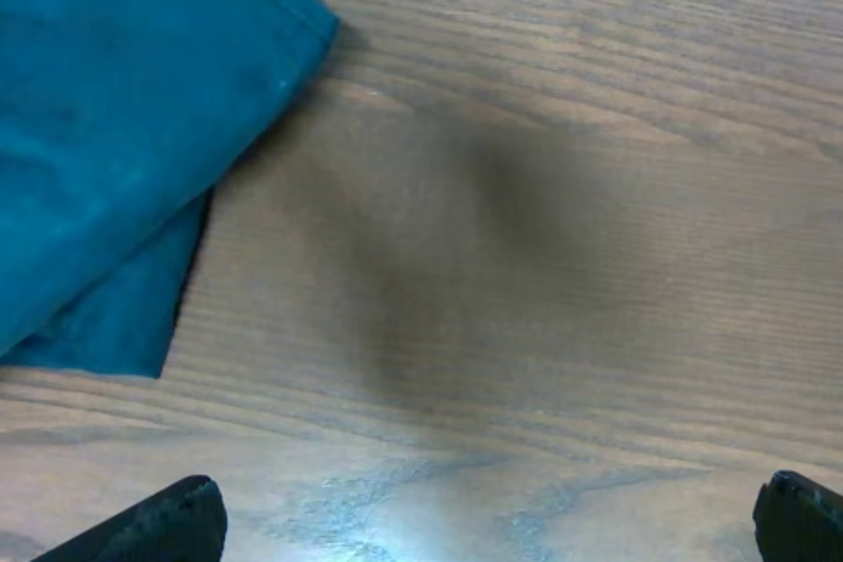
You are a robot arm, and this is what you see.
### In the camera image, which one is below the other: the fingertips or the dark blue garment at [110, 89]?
the fingertips

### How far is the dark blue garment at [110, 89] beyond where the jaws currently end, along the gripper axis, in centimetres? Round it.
17

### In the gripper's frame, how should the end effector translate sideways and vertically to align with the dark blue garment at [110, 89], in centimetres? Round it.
16 left, 5 up

